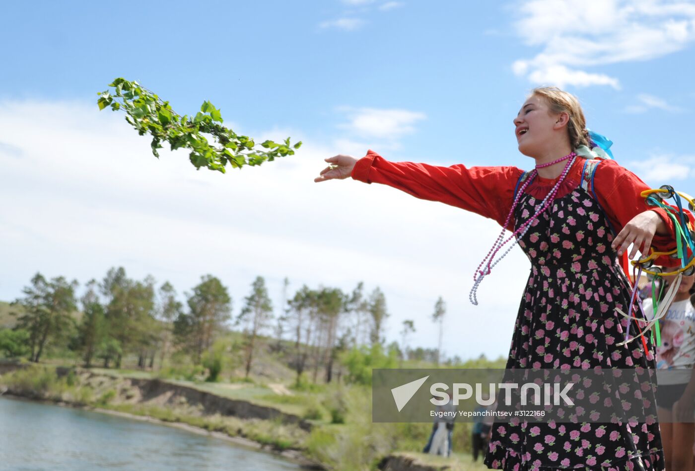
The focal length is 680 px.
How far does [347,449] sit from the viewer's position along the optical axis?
22344 mm

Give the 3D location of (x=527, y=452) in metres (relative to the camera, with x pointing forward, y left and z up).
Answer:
(2.29, -0.61, -0.74)

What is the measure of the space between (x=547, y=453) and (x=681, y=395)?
1600 millimetres

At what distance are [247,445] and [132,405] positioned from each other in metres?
14.2

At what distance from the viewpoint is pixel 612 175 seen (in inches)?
93.6

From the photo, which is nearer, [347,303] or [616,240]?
[616,240]

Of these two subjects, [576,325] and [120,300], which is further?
[120,300]

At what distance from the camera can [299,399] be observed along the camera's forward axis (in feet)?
130

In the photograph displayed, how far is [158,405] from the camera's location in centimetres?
4572

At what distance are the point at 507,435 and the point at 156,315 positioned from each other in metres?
63.2

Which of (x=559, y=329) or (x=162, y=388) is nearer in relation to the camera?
(x=559, y=329)

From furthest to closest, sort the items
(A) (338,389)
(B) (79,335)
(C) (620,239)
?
1. (B) (79,335)
2. (A) (338,389)
3. (C) (620,239)

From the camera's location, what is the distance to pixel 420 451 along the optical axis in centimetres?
1994

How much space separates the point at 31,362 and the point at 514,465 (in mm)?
57180

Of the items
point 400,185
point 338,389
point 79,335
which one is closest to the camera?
point 400,185

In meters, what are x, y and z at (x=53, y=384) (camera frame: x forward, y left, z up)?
(47.47, 20.66, -10.48)

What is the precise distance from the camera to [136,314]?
194 feet

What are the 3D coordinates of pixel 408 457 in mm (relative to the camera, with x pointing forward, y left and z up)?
(18578, -1685, -6106)

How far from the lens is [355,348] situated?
42.8 m

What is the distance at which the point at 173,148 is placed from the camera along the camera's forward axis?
291cm

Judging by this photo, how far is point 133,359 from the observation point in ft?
211

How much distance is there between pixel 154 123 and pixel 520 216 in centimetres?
157

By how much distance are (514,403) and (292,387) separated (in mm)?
48250
